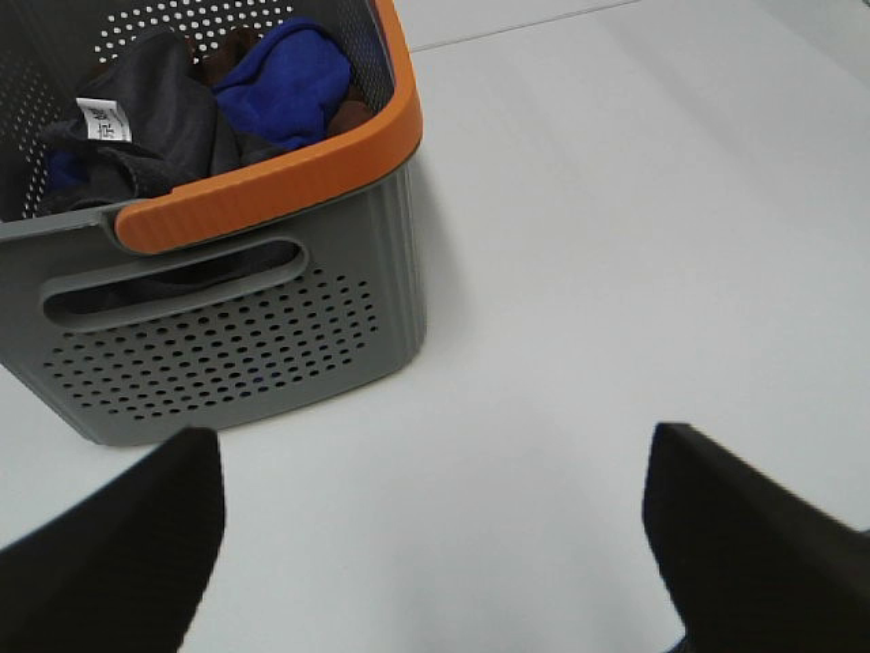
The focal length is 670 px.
Measured from the fingertips, the small white tag is thirty-nine centimetres away.
